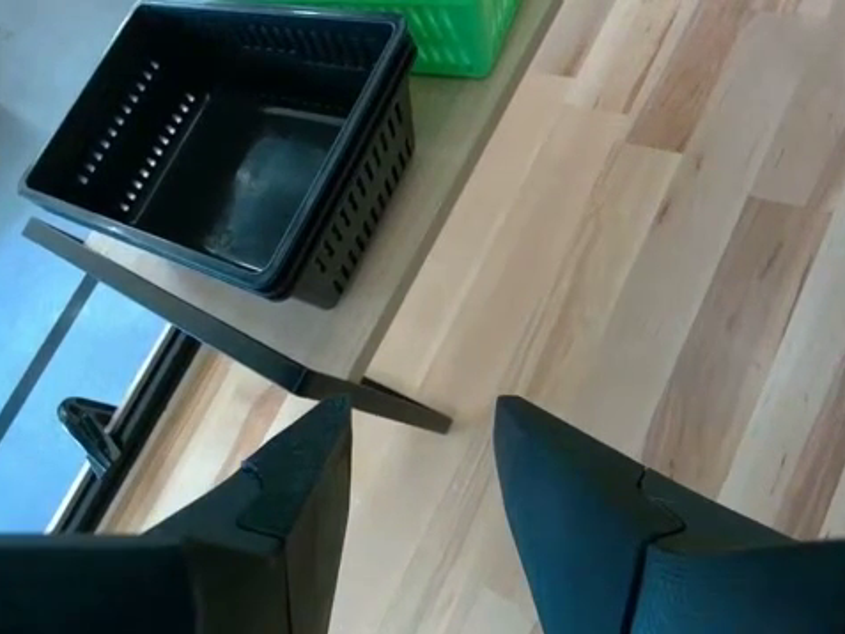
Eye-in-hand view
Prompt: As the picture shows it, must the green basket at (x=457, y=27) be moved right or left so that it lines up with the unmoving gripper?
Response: left

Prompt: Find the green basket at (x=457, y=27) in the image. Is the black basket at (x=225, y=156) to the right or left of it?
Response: left

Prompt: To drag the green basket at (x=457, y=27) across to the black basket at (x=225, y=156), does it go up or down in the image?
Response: down

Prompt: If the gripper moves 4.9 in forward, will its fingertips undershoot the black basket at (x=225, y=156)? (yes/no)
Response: yes

